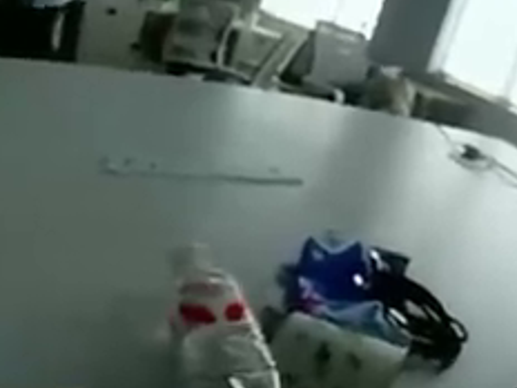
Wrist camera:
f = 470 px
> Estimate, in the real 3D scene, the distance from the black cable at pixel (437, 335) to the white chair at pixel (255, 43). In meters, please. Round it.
3.20
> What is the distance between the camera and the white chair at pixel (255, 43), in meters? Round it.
3.34
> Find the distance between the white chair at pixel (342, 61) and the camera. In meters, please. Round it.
2.53
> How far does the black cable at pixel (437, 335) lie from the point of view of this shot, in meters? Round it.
0.42
